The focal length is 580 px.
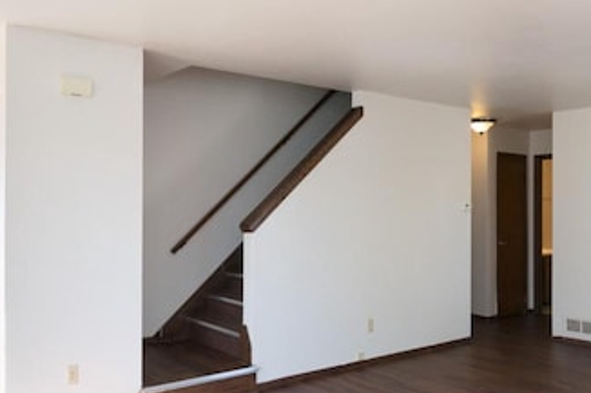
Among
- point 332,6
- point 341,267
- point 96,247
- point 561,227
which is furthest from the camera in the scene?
point 561,227

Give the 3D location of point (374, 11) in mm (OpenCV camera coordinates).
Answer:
(388, -939, 3008)

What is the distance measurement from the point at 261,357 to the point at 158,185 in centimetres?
181

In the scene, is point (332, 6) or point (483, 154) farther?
point (483, 154)

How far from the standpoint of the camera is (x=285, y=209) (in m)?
4.52

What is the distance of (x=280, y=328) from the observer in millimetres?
4457

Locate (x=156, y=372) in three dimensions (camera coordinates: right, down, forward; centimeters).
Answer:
(-102, 128, 412)

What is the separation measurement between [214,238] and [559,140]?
3.73m

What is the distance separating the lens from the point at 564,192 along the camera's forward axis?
6338 millimetres

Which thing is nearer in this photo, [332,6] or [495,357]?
[332,6]

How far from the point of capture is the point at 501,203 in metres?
7.42

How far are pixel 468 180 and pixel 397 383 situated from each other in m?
2.40

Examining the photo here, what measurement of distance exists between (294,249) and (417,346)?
1.81 metres

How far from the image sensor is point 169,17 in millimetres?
3013

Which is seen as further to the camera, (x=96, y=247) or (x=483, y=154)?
(x=483, y=154)

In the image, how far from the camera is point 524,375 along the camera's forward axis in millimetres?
4945

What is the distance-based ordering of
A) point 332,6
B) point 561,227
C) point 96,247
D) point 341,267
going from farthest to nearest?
point 561,227 > point 341,267 > point 96,247 > point 332,6

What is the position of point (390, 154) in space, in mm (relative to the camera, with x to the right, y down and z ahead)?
(836, -376, 5362)

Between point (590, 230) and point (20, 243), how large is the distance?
541cm

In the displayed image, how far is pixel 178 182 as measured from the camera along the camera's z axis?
17.2 feet

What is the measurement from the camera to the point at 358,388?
4451mm

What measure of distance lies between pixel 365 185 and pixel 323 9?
2.37m

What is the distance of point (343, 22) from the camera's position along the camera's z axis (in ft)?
10.4
